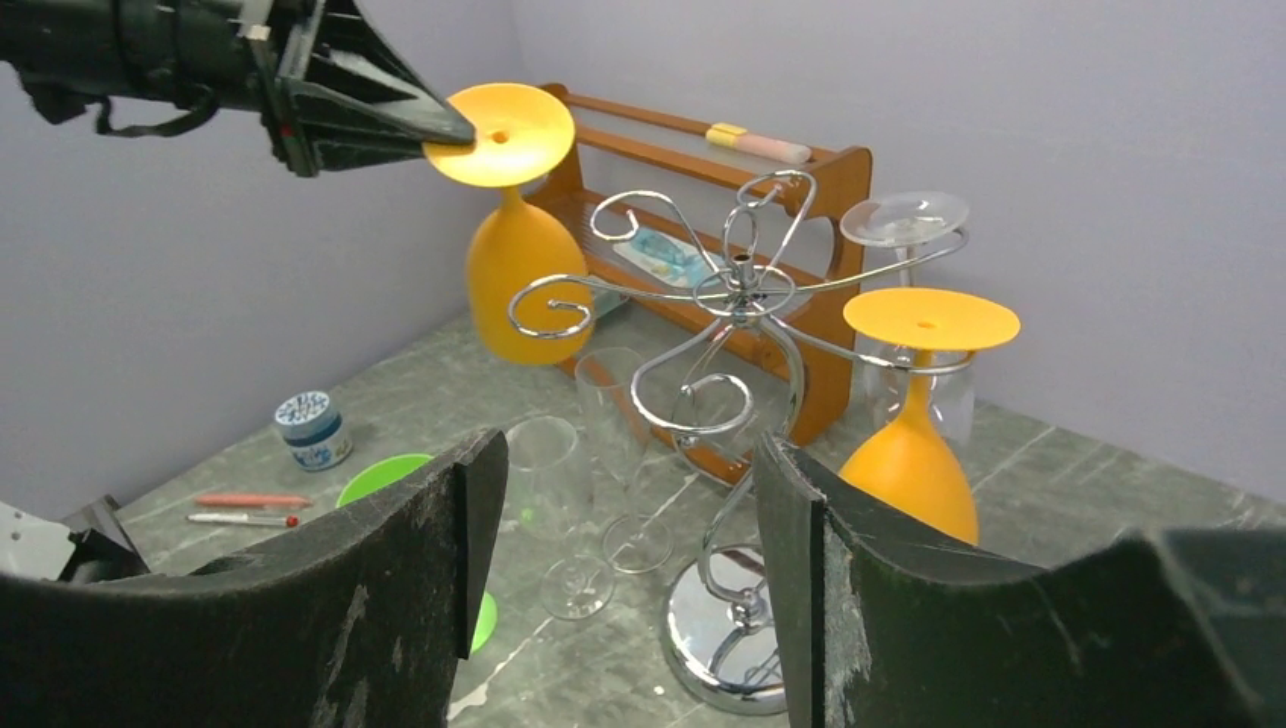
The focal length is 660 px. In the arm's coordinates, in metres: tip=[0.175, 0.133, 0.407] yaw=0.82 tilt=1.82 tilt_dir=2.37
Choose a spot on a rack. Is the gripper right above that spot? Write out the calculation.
Rack: at (743, 288)
Where the gripper would land: below the picture
Offset right in the picture ≈ 0.047 m
Offset up in the picture ≈ 0.204 m
Picture right, in the arm's axes = (cos(yaw), sin(yaw)) = (cos(0.82), sin(0.82)) = (0.682, 0.731)
Picture up, in the arm's axes = (-sin(yaw), cos(yaw)) = (-0.731, 0.682)
Move = offset right × picture right + offset up × picture up = 0.047 × (0.682, 0.731) + 0.204 × (-0.731, 0.682) = (-0.117, 0.173) m
Goal = tip + move = (0.175, 0.133) + (-0.117, 0.173) = (0.058, 0.306) m
Distance to move = √((-0.117)² + 0.173²) = 0.209 m
Lined up (within 0.02 m)? 0.209 ≥ 0.02, so no
